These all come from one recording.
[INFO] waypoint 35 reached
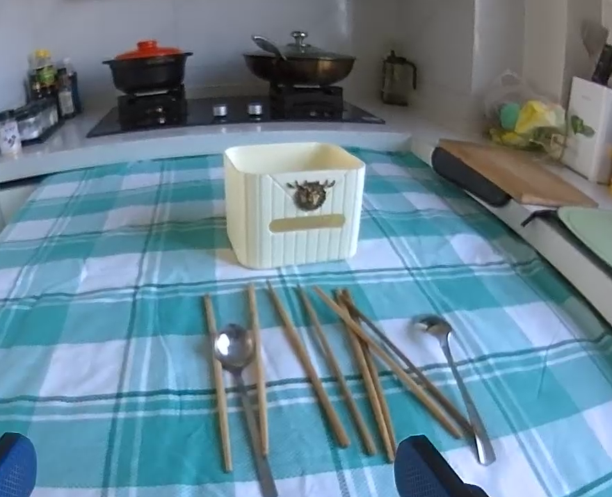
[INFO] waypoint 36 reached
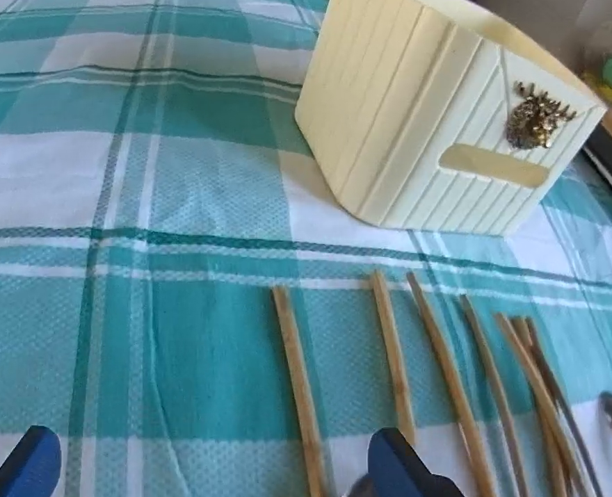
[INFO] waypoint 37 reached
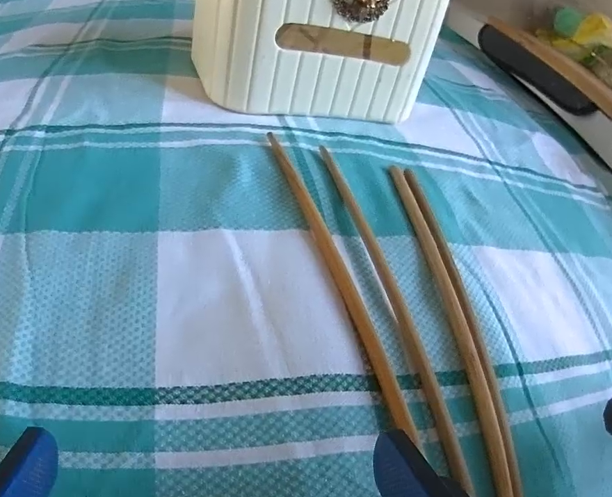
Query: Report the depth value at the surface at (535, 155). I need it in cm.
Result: Looks like 37.3 cm.
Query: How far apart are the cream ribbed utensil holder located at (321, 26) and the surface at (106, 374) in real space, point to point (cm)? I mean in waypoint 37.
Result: Estimated: 23.0 cm.
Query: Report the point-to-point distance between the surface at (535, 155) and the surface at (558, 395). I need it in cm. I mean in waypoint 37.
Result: 27.4 cm
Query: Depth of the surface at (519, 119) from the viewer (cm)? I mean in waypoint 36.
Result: Approximately 20.0 cm.
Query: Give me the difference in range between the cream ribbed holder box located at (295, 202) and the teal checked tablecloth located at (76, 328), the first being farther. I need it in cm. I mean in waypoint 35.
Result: That's about 9.7 cm.
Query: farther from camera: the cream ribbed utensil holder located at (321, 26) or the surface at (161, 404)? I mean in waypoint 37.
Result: That would be the cream ribbed utensil holder located at (321, 26).
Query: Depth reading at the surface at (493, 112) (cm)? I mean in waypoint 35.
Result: I'd say 106.7 cm.
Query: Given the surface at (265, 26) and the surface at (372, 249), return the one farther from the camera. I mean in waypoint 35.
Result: It's the surface at (265, 26).
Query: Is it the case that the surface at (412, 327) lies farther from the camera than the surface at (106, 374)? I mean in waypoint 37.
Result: Yep.
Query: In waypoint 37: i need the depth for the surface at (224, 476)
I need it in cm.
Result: The depth is 11.4 cm.
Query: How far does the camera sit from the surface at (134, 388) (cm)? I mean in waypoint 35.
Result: It's roughly 34.1 cm from the lens.
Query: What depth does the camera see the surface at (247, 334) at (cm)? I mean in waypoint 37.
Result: Its depth is about 15.3 cm.
